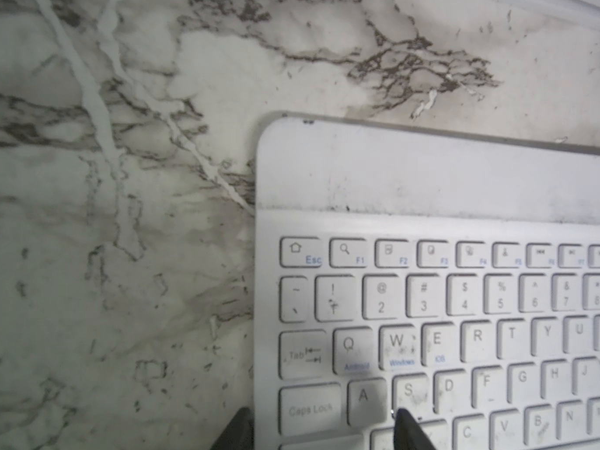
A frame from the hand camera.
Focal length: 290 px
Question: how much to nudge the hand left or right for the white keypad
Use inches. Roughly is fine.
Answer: 2 right

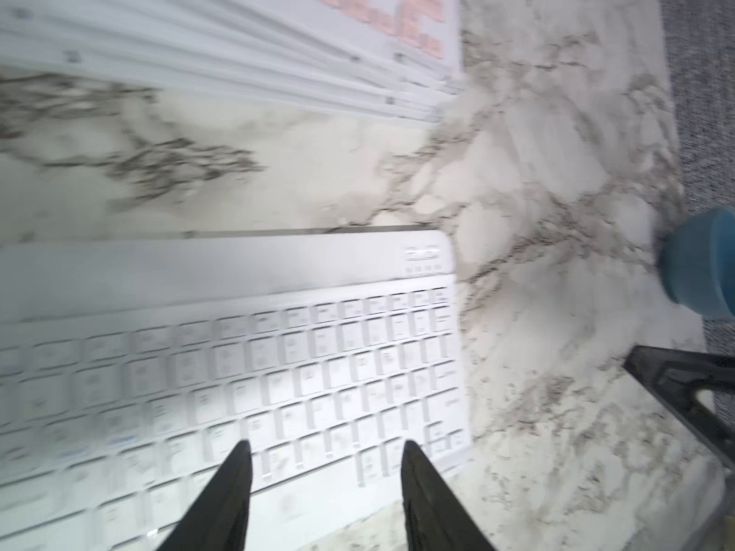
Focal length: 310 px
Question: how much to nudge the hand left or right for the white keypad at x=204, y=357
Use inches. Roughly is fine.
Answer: 2 left

